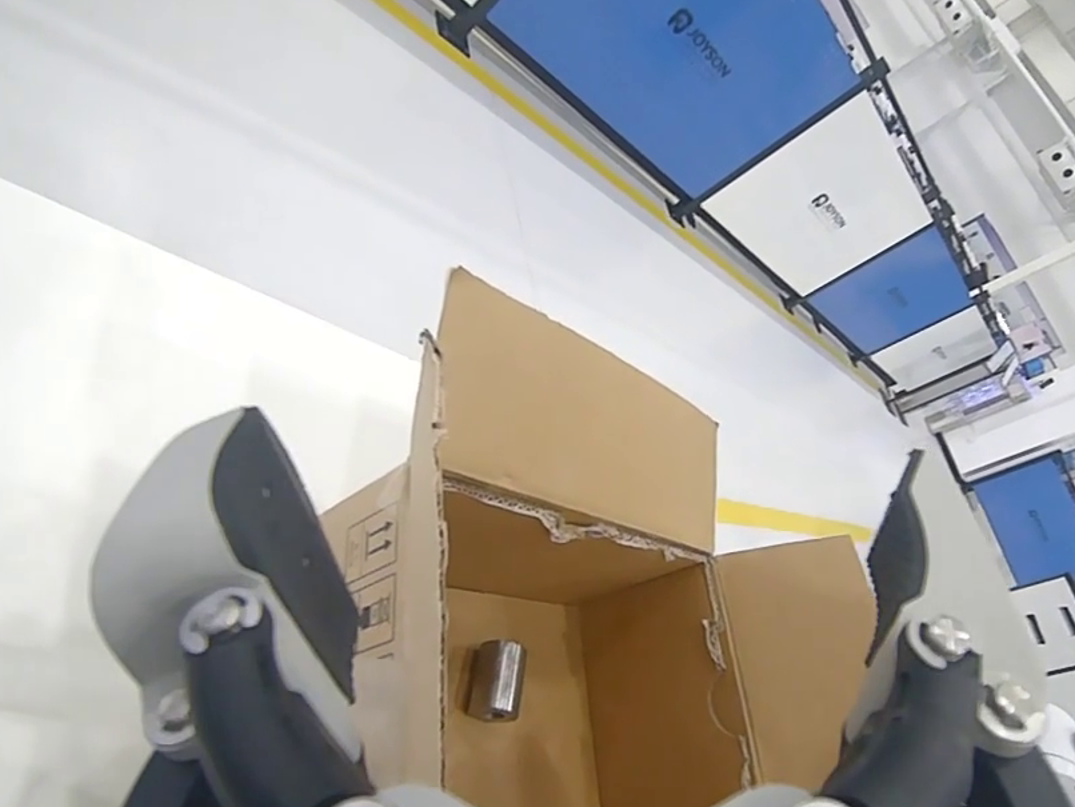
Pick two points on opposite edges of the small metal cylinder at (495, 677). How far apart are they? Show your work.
True span: about 5.8 cm
Endpoints: (492, 720), (499, 640)
Span in the image = sqrt((499 - 492)^2 + (720 - 640)^2) = 80 px
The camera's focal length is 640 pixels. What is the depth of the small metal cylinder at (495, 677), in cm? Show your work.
Depth = focal length * true span / span in the image = 640 * 5.8 / 80 = 46.4 cm
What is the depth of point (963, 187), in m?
6.772
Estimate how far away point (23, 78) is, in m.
1.017
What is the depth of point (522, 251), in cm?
201.4
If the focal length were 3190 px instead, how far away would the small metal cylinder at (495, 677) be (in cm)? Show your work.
Depth = focal length * true span / span in the image = 3190 * 5.8 / 80 = 231.3 cm
